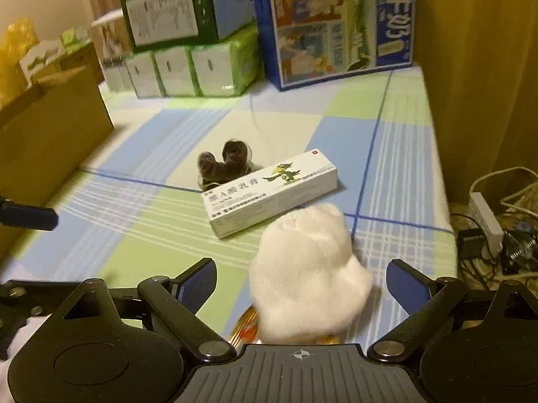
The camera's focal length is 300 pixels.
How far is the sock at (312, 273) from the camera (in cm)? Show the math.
True size ~ 8.3 cm
Edge pixels: (249, 276), (371, 271)
Size in pixels = sqrt((371 - 249)**2 + (276 - 271)**2) = 122 px
Depth = focal length * true size / size in pixels = 300 * 8.3 / 122 = 20.4 cm
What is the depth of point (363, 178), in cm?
30.8
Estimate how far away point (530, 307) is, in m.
0.062
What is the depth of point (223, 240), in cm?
26.4
